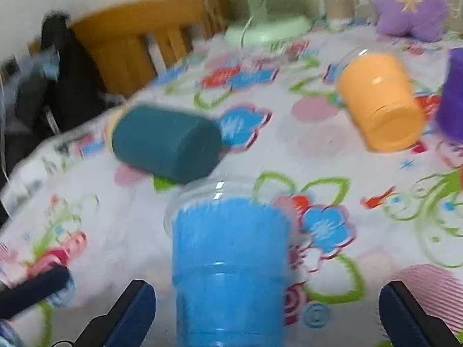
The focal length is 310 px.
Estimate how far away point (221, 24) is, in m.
0.633
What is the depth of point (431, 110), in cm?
29.5
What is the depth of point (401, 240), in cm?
19.7
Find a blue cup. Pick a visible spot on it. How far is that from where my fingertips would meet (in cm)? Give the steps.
Where the fingertips would meet: at (269, 286), depth ≈ 12.9 cm
Blue cup: at (228, 282), depth ≈ 13.5 cm
Forward = object depth − fingertip depth = 13.5 − 12.9 = 0.6 cm
Right of the fingertips ≈ -1.8 cm
Down from the fingertips ≈ 0.0 cm
Straight-line distance = √(forward² + right² + down²) = √(0.6² + (-1.8)² + 0.0²) = 1.9 cm
